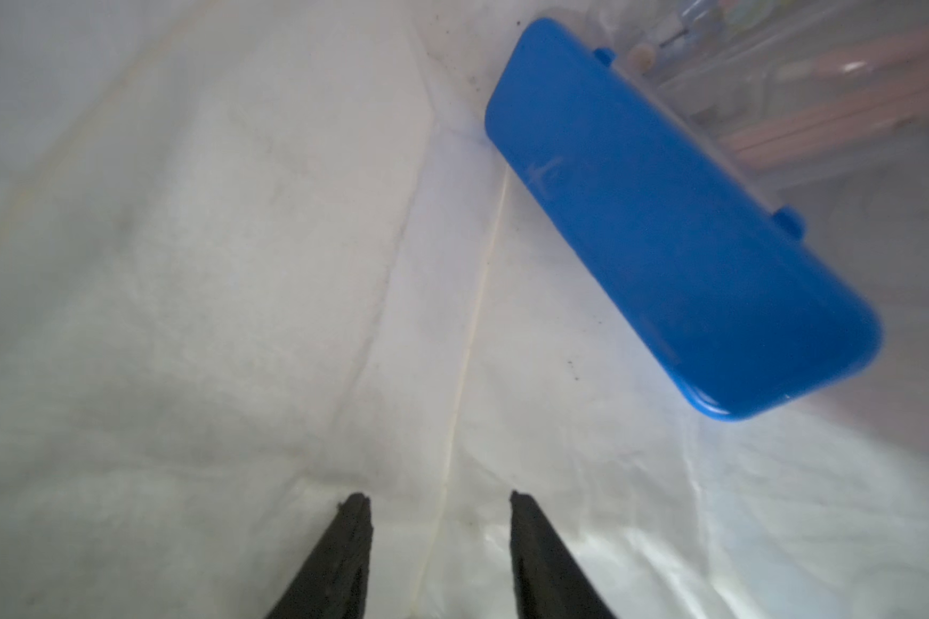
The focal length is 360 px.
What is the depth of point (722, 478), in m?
0.152
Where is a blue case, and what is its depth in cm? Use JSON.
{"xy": [748, 320], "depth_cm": 11.0}
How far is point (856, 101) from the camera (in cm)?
12.4
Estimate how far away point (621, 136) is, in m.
0.136
